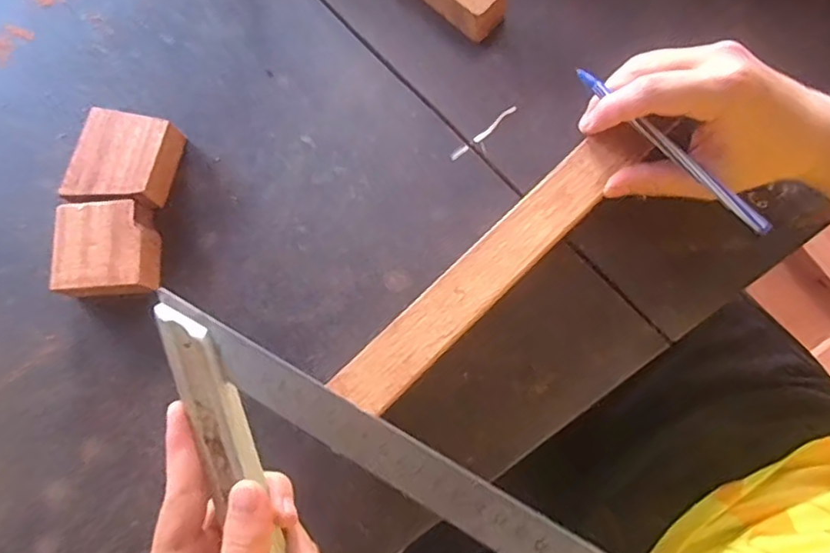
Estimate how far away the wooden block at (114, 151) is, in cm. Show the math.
Edge pixels: (73, 151), (177, 170)
True size parallel to the image plane ≈ 7.0 cm
Apparent size = √((177 − 73)² + (170 − 151)²) = 106 px
Focal length ≈ 610 px
Distance from the camera = focal length × true size / apparent size = 610 × 7.0 / 106 = 40.3 cm
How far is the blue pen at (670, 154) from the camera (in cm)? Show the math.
Edge pixels: (577, 69), (768, 232)
True size parallel to the image plane ≈ 14.6 cm
Apparent size = √((768 − 577)² + (232 − 69)²) = 251 px
Distance from the camera = focal length × true size / apparent size = 610 × 14.6 / 251 = 35.5 cm
